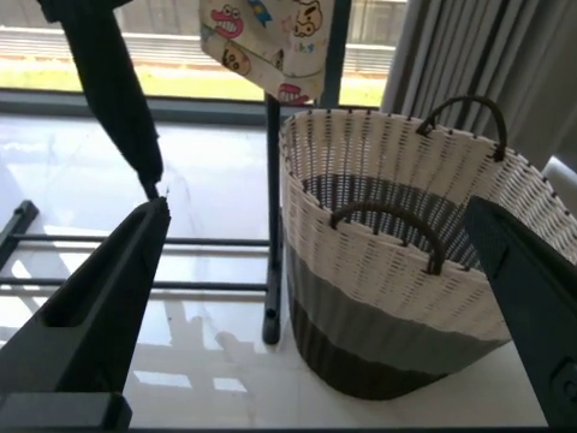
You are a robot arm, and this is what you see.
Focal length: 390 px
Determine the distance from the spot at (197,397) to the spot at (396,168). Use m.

0.570 m.

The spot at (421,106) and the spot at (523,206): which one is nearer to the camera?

The spot at (523,206).

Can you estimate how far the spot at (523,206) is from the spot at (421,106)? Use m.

0.553 m.

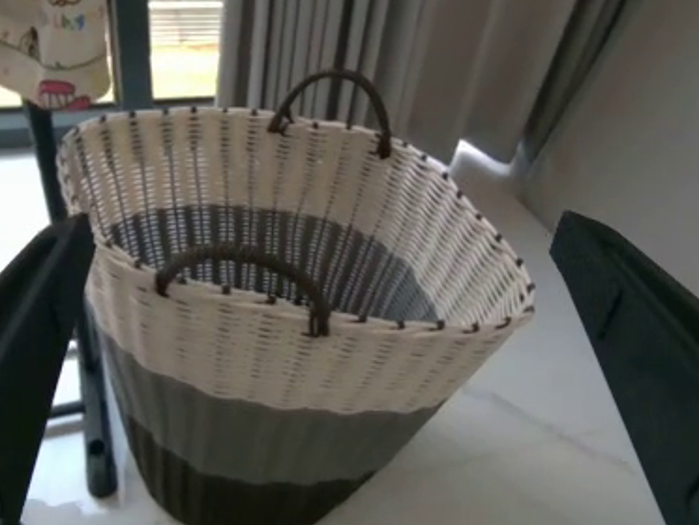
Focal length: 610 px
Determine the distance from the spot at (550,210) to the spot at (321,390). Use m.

1.021 m.

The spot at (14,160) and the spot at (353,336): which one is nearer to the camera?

The spot at (353,336).

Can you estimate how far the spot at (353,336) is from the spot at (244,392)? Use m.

0.117 m.

